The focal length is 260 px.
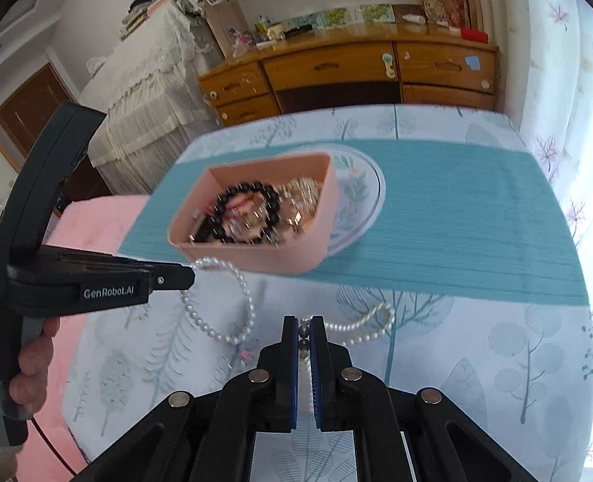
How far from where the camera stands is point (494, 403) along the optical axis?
116 millimetres

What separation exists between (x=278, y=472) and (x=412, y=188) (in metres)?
0.30

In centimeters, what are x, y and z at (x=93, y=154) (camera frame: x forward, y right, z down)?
(162.2, -176.8, -80.2)

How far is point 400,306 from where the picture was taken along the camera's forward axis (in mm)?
191

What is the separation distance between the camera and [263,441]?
15.4cm

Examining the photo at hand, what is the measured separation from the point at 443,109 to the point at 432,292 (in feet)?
1.13

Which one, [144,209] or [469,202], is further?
[144,209]

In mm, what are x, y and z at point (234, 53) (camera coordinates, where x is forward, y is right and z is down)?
(947, -290, -892)

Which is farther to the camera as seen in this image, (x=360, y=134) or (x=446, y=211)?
(x=360, y=134)

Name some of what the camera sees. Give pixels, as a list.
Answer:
- round white pearl bracelet [223, 305]

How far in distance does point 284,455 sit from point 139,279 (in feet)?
0.53

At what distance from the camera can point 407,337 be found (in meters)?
0.17

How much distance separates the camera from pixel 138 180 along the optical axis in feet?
5.20

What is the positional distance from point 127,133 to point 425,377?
1.78m

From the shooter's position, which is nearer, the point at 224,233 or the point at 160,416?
the point at 160,416

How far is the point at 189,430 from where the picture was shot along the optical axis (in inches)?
1.95

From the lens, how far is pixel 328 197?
0.801 feet

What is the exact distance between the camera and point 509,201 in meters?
0.21
